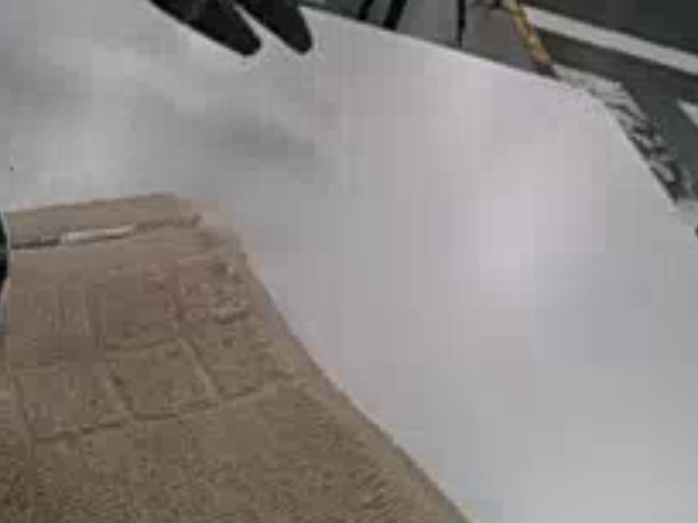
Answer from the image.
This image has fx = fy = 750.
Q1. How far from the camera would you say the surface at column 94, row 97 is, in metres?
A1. around 0.445 metres

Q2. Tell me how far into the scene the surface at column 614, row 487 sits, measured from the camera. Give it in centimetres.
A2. around 30.9 centimetres

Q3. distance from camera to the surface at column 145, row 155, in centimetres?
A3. around 40.7 centimetres

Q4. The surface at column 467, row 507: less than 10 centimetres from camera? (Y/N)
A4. N

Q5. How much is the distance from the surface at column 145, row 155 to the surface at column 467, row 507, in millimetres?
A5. around 253 millimetres

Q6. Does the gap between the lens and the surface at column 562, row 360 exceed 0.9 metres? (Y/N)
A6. N

